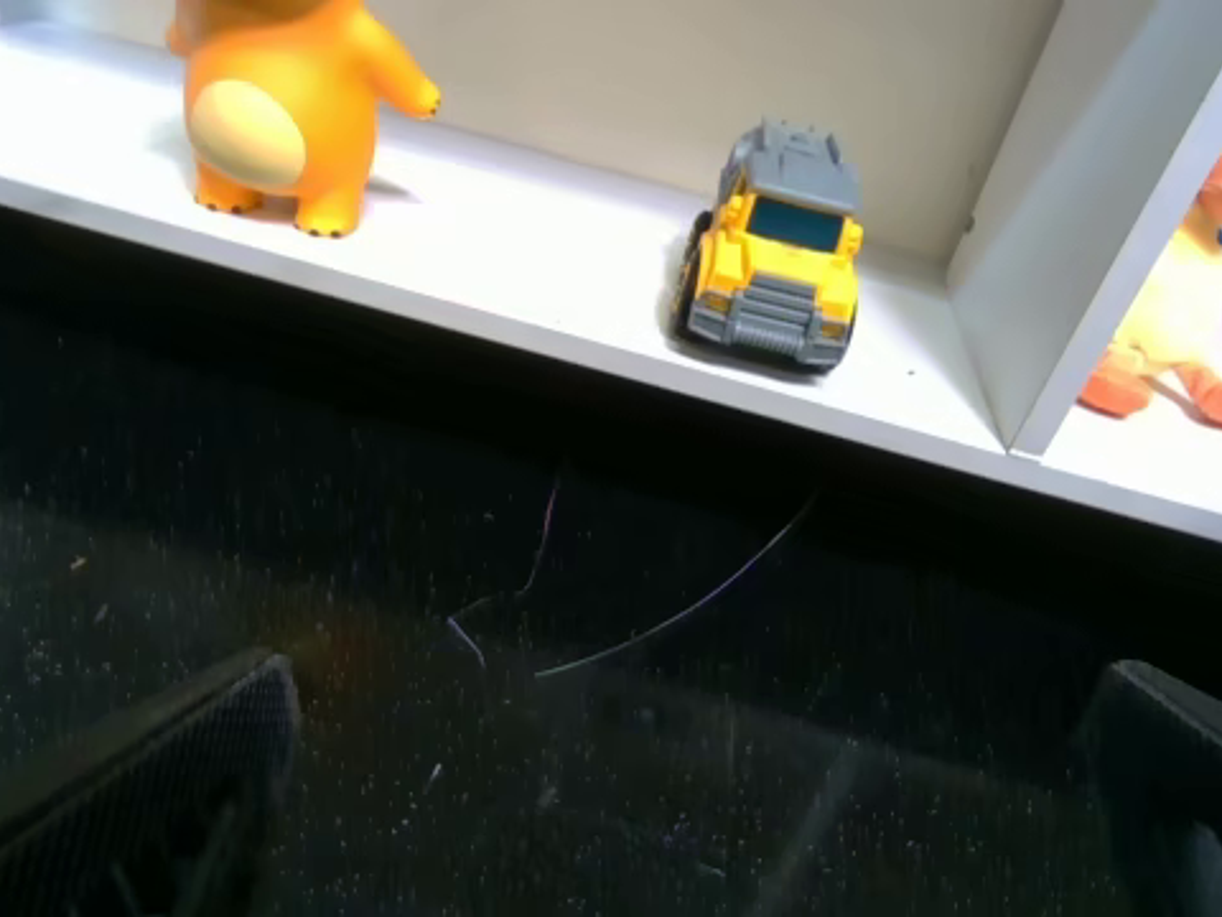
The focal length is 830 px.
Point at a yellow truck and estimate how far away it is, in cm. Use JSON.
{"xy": [770, 271], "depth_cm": 27.8}
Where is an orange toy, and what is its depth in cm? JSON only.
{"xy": [299, 62], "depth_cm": 28.6}
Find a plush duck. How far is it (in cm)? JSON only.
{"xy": [1177, 314], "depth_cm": 33.6}
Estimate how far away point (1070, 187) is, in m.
0.31
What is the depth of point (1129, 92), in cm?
28.1
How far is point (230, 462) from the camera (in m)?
0.34
